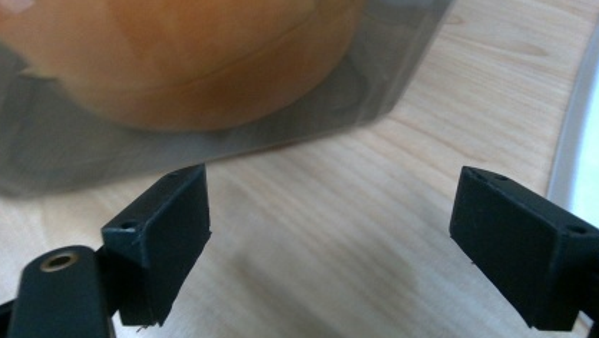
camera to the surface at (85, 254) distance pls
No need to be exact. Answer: Looks like 0.06m.
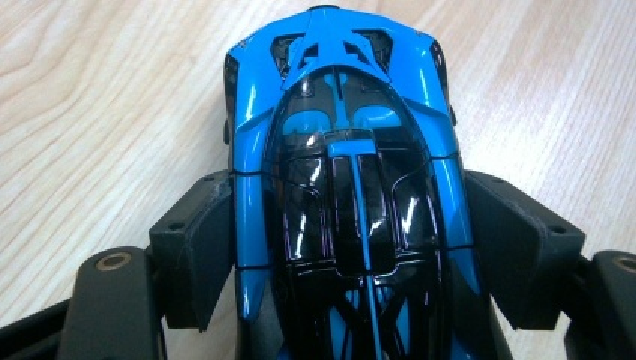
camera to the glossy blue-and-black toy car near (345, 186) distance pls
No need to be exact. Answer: Looks like 0.08m.
